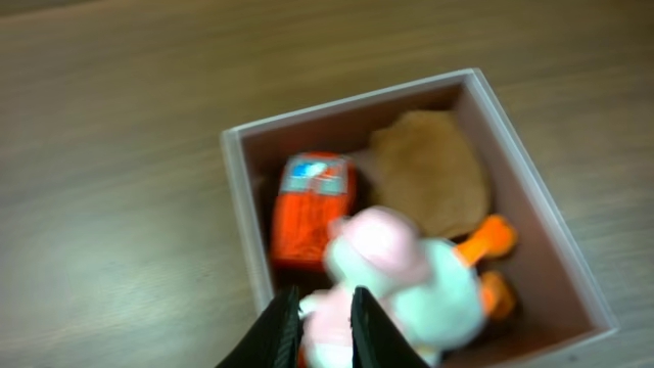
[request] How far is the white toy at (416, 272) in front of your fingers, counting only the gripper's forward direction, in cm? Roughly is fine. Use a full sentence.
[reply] Depth-wise, along the approach, the white toy at (416, 272) lies in front of the fingers by 9 cm.
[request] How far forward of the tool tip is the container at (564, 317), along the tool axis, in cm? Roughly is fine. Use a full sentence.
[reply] Only counting the approach direction, the container at (564, 317) is forward of the fingertip plane by 8 cm.
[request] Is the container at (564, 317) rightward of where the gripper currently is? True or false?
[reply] true
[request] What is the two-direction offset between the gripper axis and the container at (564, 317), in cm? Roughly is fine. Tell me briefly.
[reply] You'd move 16 cm to the right and 10 cm down.
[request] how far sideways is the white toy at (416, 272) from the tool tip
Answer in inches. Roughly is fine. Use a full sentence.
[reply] The left-right offset of the white toy at (416, 272) with respect to the end effector is 2 in to the right.
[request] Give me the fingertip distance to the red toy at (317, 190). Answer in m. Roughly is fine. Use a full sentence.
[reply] Measured from the fingertips, the red toy at (317, 190) is 0.14 m away.
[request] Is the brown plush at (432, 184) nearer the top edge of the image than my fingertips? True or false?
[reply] True.
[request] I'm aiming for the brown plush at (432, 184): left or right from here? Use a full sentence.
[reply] Compared with the jaws, the brown plush at (432, 184) is off to the right.
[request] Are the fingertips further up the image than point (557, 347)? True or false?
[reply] True.
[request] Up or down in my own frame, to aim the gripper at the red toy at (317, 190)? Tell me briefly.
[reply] The gripper should go down.
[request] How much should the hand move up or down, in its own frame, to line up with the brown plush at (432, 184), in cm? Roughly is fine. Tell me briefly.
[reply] Move 3 cm down.
